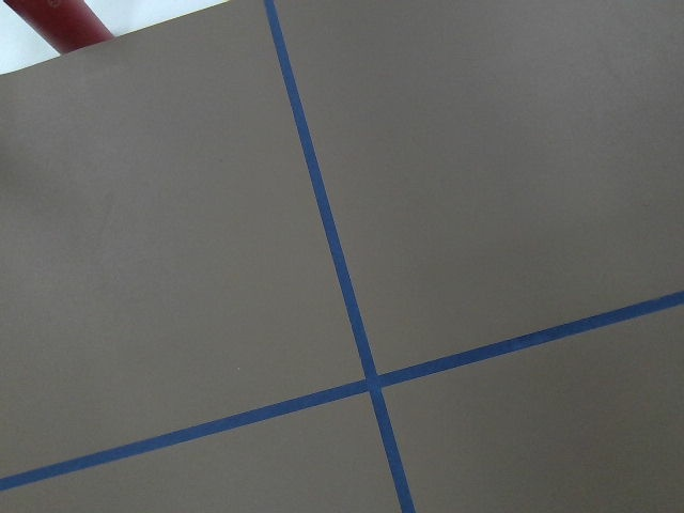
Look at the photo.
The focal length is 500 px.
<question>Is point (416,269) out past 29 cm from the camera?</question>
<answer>Yes.</answer>
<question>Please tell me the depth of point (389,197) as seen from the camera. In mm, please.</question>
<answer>Approximately 438 mm.</answer>
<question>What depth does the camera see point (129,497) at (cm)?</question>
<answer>Approximately 41.1 cm.</answer>
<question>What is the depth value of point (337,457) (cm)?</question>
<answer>Approximately 39.8 cm.</answer>
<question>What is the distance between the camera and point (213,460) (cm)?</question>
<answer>Approximately 40.8 cm.</answer>
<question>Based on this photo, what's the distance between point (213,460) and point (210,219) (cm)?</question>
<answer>Approximately 20.7 cm.</answer>
